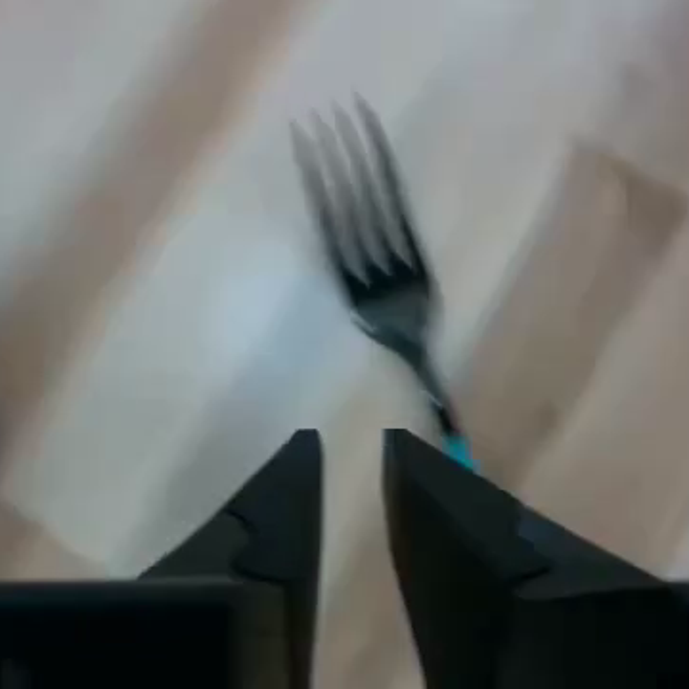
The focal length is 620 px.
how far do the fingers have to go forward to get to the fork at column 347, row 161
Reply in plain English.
The fingertips would draw even with the fork at column 347, row 161 after a forward move of 111 mm.
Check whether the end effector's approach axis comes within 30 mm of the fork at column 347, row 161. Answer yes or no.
no
